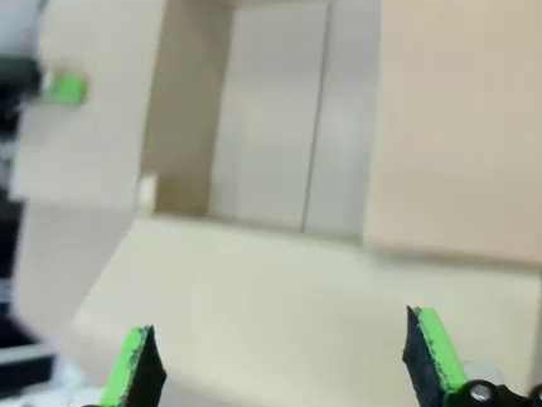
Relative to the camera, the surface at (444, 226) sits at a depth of 22.7 cm.
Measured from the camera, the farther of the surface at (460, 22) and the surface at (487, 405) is the surface at (460, 22).
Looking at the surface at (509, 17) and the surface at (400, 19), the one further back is the surface at (400, 19).
